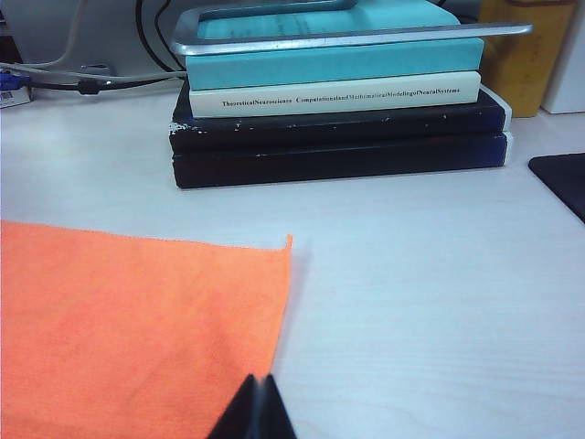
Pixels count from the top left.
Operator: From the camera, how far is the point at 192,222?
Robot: About 32.4 cm.
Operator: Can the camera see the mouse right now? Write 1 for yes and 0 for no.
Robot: 0
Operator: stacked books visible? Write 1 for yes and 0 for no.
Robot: 1
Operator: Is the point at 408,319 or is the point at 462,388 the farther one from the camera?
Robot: The point at 408,319.
